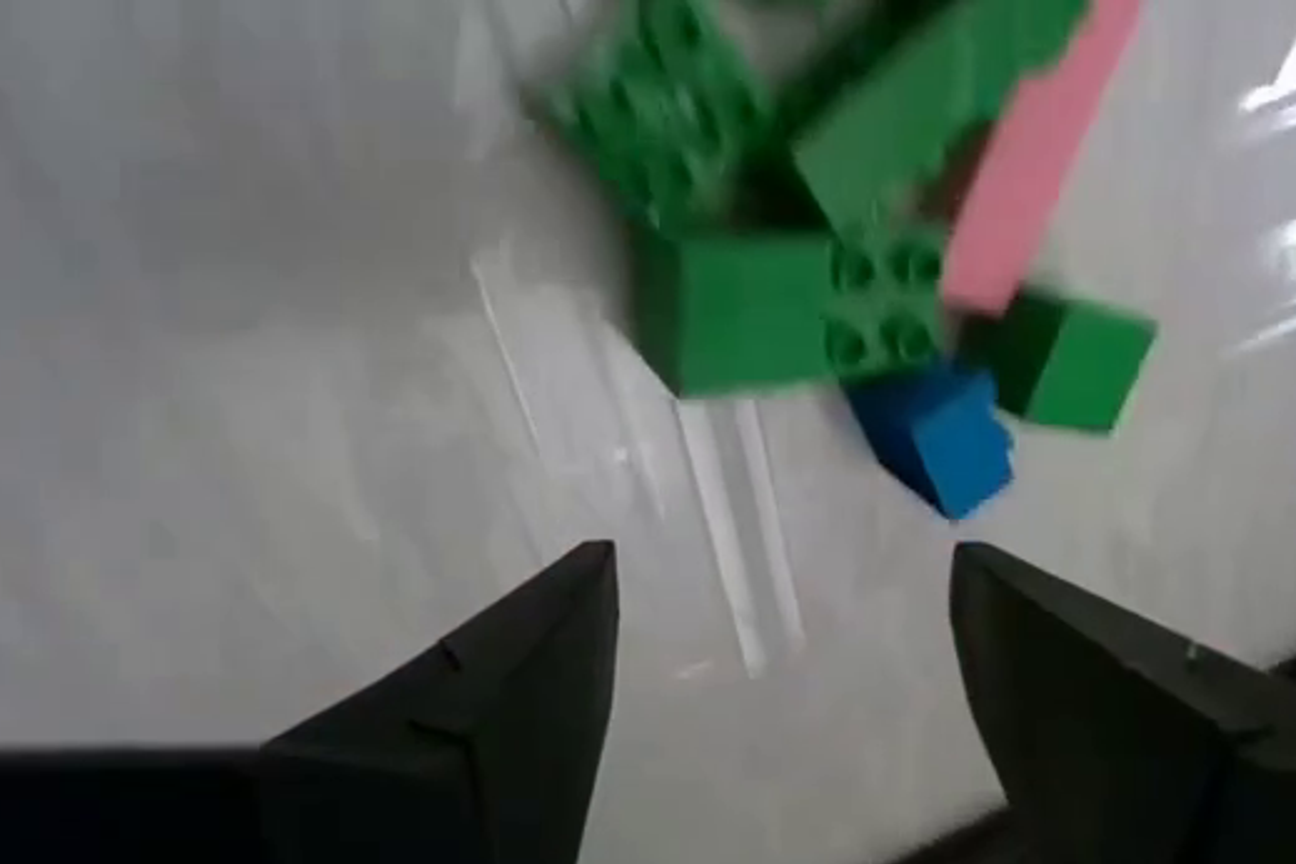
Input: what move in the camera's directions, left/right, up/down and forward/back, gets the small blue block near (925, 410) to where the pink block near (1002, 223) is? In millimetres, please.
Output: right by 17 millimetres, up by 41 millimetres, back by 2 millimetres
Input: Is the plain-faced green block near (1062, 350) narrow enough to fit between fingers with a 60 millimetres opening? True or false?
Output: true
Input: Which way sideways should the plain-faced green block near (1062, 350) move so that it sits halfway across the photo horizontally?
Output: left
